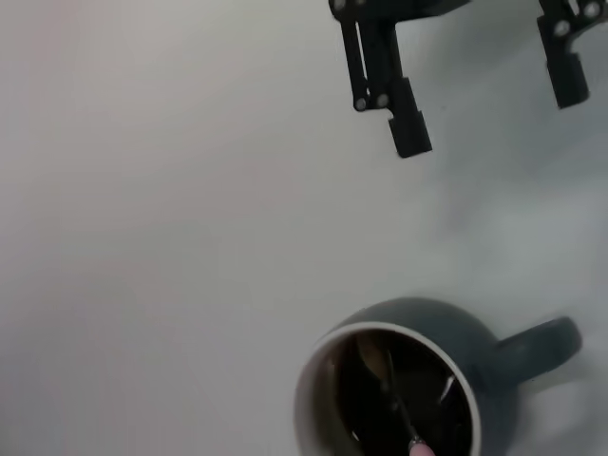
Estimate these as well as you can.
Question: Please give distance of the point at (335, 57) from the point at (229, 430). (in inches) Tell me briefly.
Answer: About 9.3 in apart.

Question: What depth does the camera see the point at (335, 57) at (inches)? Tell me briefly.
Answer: The depth is 13.5 in.

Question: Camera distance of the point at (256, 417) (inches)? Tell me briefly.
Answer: The camera is 13.9 in from the point at (256, 417).

